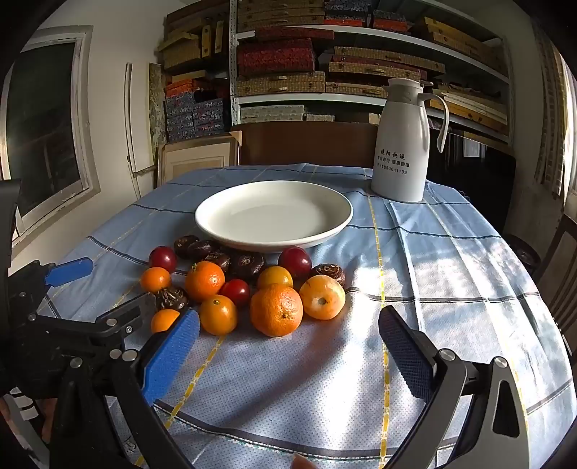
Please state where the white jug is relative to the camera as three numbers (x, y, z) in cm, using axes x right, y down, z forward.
(24.0, -20.4, 41.0)
